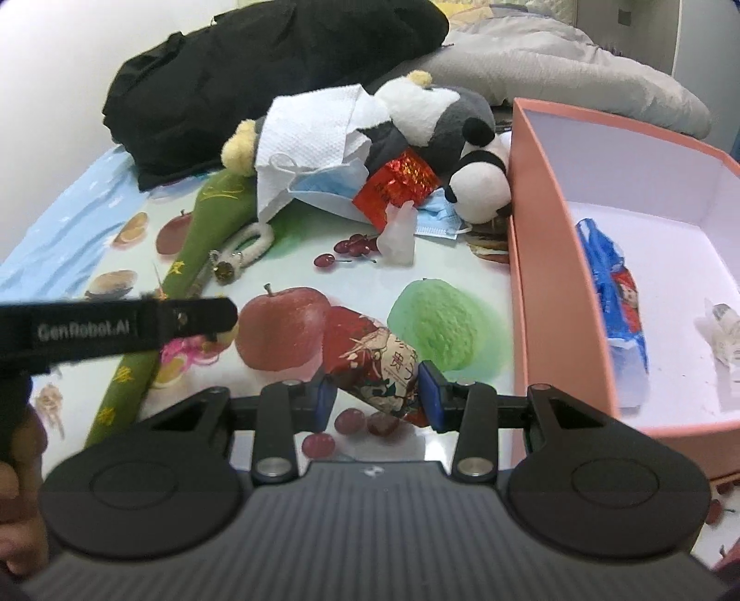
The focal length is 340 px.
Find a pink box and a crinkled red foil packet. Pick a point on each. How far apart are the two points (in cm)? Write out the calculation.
Pink box: at (659, 191), depth ~ 30.2 cm
Crinkled red foil packet: at (404, 178), depth ~ 33.4 cm
Offset across the image ~ 31.9 cm
Depth offset = 33.4 - 30.2 = 3.2 cm
Straight-line distance = sqrt(offset across the image**2 + depth offset**2) = sqrt(31.9**2 + 3.2**2) = 32.1 cm
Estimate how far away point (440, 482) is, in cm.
5.3
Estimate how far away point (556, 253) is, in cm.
15.9
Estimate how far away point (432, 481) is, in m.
0.053
